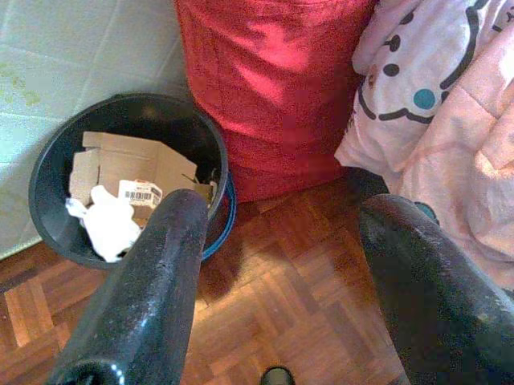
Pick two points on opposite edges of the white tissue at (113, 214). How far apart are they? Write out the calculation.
Actual span ≈ 8.0 cm
Edge pixels: (88, 232), (128, 204)
Span in pixels = √((128 − 88)² + (232 − 204)²) = 49 px
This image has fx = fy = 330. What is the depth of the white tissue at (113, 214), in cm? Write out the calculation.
Depth = focal length × actual span / span in pixels = 330 × 8.0 / 49 = 53.9 cm
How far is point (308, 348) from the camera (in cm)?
64.9
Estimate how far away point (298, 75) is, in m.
0.483
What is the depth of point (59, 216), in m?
0.520
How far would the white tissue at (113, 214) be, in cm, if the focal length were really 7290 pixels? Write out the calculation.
Depth = focal length × actual span / span in pixels = 7290 × 8.0 / 49 = 1190.2 cm
